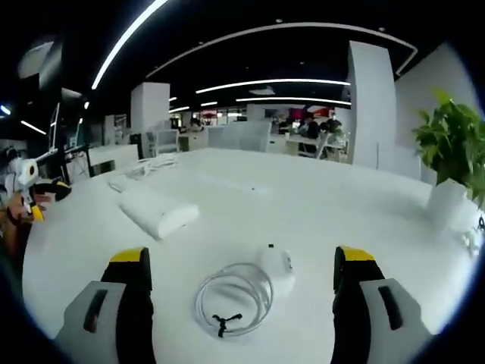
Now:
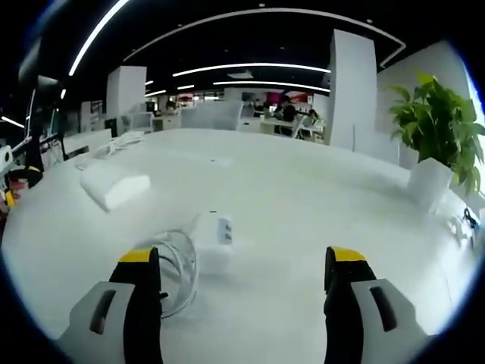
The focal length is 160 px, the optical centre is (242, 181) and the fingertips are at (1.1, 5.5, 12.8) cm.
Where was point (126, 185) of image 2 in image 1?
[177, 216]
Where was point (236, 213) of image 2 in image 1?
[287, 243]
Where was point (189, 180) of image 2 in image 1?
[235, 211]
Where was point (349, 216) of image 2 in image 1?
[378, 239]
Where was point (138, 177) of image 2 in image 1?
[187, 208]
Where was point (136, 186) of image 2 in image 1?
[187, 217]
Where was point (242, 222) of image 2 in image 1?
[295, 251]
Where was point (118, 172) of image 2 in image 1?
[162, 199]
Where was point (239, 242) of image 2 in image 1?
[297, 270]
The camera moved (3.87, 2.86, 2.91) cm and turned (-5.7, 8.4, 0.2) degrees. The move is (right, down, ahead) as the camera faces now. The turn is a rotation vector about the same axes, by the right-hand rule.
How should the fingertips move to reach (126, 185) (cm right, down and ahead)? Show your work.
In image 1: (177, 216)
Lens distortion: too large to triangulate
Estimated depth ≈ 19.9 cm
Right of the camera ≈ -17.6 cm
Down from the camera ≈ 0.6 cm
Offset = (right, down, depth) - fingertips = (-17.6, 0.6, 19.9) - (1.1, 5.5, 12.8) = (-18.7, -4.9, 7.1) cm
Between the fingers? no
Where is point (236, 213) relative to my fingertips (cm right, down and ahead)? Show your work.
In image 1: (287, 243)
Lens distortion: too large to triangulate
Estimated depth ≈ 20.1 cm
Right of the camera = (x - centre x) * depth / focal length = (236 - 242) * 20.1 / 160 = -0.8 cm
Down from the camera = (y - centre y) * depth / focal length = (213 - 181) * 20.1 / 160 = 4.0 cm
Offset = (right, down, depth) - fingertips = (-0.8, 4.0, 20.1) - (1.1, 5.5, 12.8) = (-1.9, -1.5, 7.3) cm
Between the fingers? no
